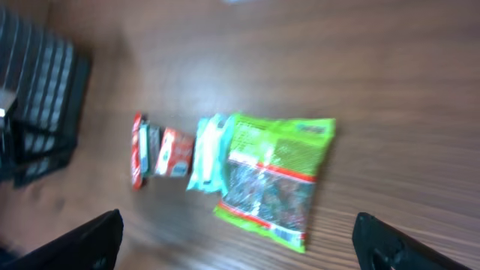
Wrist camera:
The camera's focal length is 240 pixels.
To line the gripper up with the barcode at 290,235, it should move 67mm right and 177mm down.
The lateral offset of the green snack packet at 279,147 from the gripper fingertips is 54mm right.
The camera sees the barcode at 290,235 at a depth of 311mm.
The approach depth from the fingertips to the green snack packet at 279,147 is about 220mm.
